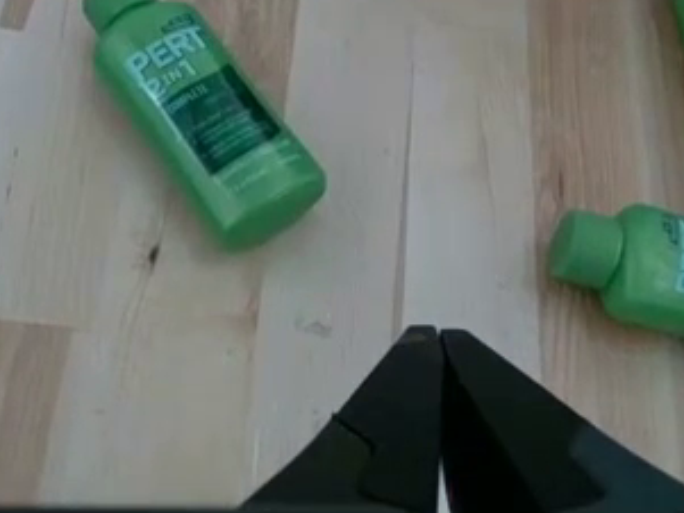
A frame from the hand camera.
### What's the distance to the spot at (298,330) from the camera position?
roughly 22.4 centimeters

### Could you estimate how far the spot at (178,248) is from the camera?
roughly 22.9 centimeters

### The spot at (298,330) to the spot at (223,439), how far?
roughly 3.8 centimeters

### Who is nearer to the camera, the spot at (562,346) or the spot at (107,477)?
the spot at (107,477)

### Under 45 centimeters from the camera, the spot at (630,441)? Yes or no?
yes

